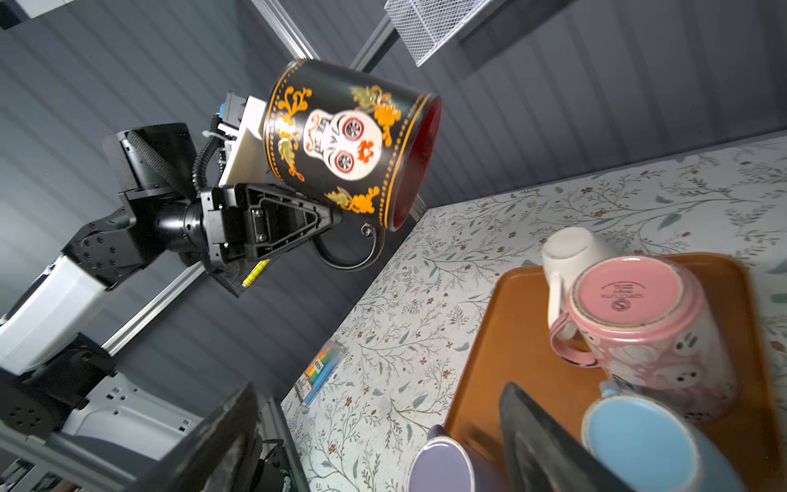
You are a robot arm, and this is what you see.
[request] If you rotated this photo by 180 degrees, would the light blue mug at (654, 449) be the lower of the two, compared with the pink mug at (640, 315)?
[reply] no
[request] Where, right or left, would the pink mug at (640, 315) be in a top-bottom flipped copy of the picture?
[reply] right
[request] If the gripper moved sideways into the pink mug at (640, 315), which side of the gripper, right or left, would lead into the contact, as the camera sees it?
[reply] right
